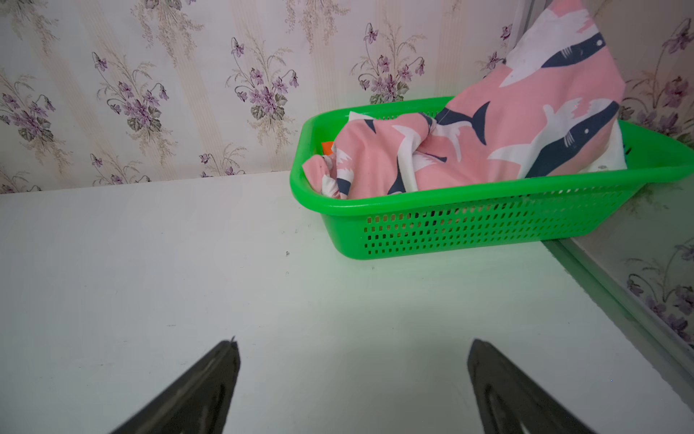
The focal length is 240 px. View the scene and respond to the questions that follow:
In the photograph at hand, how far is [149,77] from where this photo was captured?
1.343ft

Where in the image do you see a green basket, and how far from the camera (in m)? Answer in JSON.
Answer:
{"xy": [488, 228], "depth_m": 0.252}

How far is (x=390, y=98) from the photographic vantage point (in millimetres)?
429

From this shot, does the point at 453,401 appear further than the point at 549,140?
No

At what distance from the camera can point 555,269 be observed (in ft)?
0.828

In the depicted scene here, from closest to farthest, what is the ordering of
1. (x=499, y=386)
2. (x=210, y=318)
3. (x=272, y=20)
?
(x=499, y=386) < (x=210, y=318) < (x=272, y=20)

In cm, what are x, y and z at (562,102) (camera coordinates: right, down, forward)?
(20.7, -10.2, 23.2)

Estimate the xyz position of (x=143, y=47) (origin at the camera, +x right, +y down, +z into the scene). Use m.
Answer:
(-0.325, -0.251, 0.389)

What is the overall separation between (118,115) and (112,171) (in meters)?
0.116

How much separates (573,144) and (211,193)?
19.09 inches

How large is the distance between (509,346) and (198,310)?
0.283 metres

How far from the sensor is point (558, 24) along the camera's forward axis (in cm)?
23.8

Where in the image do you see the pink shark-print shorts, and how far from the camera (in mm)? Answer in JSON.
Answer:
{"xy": [526, 123], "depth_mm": 235}

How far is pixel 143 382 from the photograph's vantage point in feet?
0.634

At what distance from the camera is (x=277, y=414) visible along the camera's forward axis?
0.172 m

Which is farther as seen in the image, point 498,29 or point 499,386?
point 498,29

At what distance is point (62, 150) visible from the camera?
0.467 m

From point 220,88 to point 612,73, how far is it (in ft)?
1.673

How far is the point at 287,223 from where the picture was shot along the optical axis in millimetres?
333
